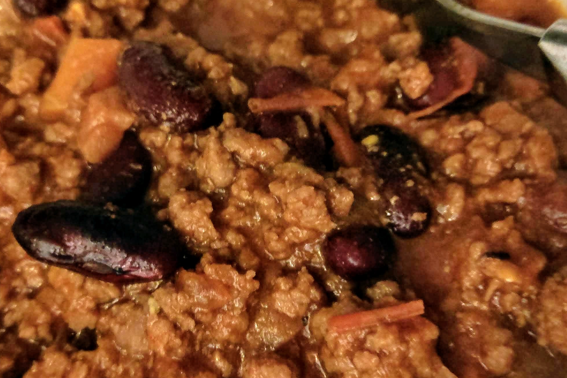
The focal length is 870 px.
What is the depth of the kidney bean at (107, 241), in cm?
11.6
